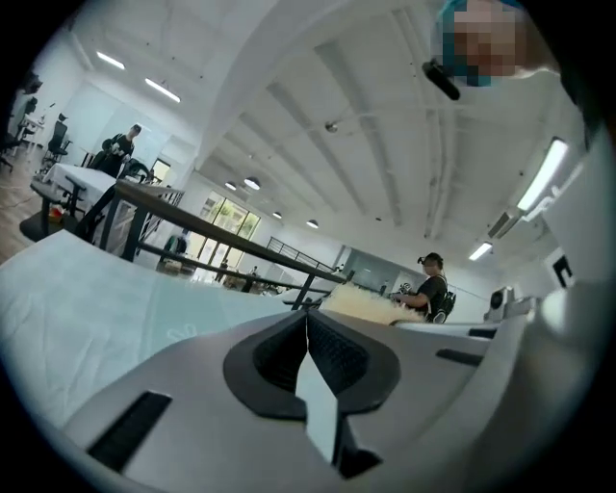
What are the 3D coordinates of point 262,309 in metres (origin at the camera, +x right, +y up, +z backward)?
(-0.223, -0.351, -0.688)

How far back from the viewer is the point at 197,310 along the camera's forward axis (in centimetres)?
42.4

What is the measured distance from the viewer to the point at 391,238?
4954mm

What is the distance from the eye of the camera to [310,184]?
508.3 cm

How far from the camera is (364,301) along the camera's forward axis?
11.8 centimetres

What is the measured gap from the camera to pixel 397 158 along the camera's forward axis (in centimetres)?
253.1

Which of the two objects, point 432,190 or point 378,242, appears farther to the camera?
point 378,242

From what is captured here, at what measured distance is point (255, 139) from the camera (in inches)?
148.71

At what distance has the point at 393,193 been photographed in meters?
3.587

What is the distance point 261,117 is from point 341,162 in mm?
2418

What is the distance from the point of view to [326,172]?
4.238 m

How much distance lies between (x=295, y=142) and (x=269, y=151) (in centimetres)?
115.1

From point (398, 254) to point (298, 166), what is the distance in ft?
15.260

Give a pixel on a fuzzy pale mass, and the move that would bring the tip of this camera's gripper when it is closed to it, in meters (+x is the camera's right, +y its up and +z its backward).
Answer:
(361, 303), offset (0.041, -0.002, -0.007)

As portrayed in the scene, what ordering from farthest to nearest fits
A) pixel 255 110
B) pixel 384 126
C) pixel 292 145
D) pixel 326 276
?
pixel 292 145, pixel 255 110, pixel 384 126, pixel 326 276

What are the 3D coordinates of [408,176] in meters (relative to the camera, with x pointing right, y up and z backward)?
(2.388, 1.502, -2.795)

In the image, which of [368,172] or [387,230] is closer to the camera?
[368,172]

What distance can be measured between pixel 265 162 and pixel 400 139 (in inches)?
172.85
